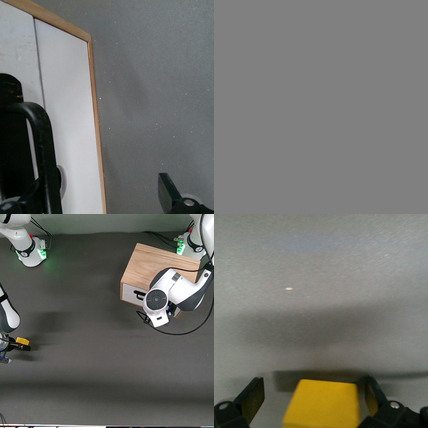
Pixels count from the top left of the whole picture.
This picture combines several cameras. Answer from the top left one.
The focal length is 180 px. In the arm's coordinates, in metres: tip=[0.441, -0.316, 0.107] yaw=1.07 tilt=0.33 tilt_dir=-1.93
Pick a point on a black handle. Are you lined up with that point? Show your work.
Black handle: pixel (40, 157)
Going straight down, the gripper lands at: (136, 147)
Error right in the image ≈ -0.027 m
Error up in the image ≈ 0.040 m, ignoring height (the point only appears below the landing spot because of the viewpoint)
Image right, in the arm's axes = (cos(yaw), sin(yaw)) = (cos(1.07), sin(1.07)) = (0.480, 0.877)
Image up, in the arm's axes = (-sin(yaw), cos(yaw)) = (-0.877, 0.480)
Move = error right * image right + error up * image up = -0.027 * (0.480, 0.877) + 0.040 * (-0.877, 0.480) = (-0.048, -0.004) m
New position = tip + move = (0.441, -0.316) + (-0.048, -0.004) = (0.393, -0.320) m
Length of the move = sqrt((-0.048)^2 + (-0.004)^2) = 0.048 m
Lined up (within 0.02 m)? 0.048 >= 0.02, so no
